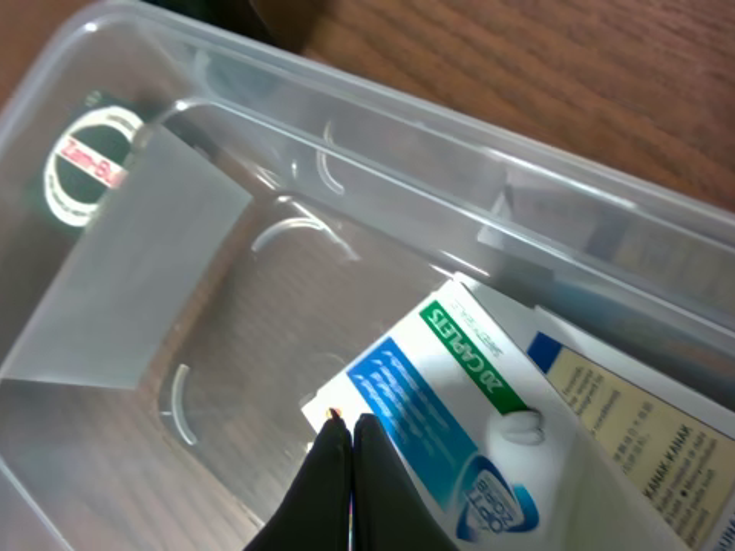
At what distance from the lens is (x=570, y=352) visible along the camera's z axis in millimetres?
147

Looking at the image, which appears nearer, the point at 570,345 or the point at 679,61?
the point at 570,345

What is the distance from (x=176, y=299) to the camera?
0.689 feet

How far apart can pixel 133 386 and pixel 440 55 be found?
18.6cm

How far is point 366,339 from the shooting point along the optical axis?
182mm

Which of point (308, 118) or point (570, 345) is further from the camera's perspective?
point (308, 118)

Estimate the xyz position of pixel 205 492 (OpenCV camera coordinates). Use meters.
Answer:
(-0.061, 0.082, 0.186)

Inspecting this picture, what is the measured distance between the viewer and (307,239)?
19.8cm

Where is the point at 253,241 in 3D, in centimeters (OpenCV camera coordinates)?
(-4.8, -1.4, 20.5)

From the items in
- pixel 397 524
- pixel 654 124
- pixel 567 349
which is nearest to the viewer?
pixel 397 524

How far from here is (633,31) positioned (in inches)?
7.05

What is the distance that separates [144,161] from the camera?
7.74 inches

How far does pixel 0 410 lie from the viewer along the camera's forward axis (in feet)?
0.739

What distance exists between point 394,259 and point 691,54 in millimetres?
123

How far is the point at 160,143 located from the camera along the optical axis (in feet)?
0.652

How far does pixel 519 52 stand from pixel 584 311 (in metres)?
0.101

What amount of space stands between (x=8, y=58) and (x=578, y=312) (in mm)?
337

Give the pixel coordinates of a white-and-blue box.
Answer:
(447, 400)
